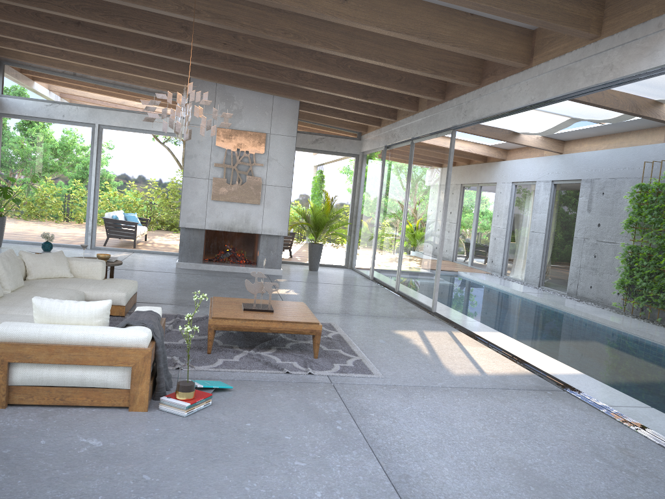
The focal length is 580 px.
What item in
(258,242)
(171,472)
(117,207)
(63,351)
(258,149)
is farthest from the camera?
(117,207)

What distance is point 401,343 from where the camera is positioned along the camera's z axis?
21.1 ft

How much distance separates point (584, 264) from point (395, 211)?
4187 mm

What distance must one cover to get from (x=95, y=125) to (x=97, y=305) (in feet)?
31.3

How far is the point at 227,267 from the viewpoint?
36.1 ft

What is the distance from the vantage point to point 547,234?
13.3 metres

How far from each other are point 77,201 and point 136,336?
31.9ft

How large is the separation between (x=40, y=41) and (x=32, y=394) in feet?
25.6

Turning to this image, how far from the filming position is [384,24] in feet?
19.0

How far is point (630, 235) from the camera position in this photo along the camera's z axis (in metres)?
10.6

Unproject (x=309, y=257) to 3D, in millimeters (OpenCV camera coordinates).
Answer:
(-497, 175, 12427)

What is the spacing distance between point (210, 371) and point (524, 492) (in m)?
2.63

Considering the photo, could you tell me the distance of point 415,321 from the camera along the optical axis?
7.84 metres

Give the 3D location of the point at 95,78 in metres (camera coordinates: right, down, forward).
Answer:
(-5.02, -3.62, 12.22)

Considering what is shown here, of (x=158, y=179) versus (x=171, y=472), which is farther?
(x=158, y=179)

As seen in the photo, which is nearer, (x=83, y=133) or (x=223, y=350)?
(x=223, y=350)

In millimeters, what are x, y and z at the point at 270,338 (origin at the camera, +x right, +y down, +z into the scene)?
(-649, 934, 6027)

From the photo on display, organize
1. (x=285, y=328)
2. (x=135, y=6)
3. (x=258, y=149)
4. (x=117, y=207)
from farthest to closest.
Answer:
(x=117, y=207) > (x=258, y=149) > (x=135, y=6) > (x=285, y=328)

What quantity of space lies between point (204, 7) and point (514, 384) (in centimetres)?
523

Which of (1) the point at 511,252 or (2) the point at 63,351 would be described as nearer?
(2) the point at 63,351

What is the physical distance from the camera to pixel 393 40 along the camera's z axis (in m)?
7.02

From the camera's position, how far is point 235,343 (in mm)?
5708

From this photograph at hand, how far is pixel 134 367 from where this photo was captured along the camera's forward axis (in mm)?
3733
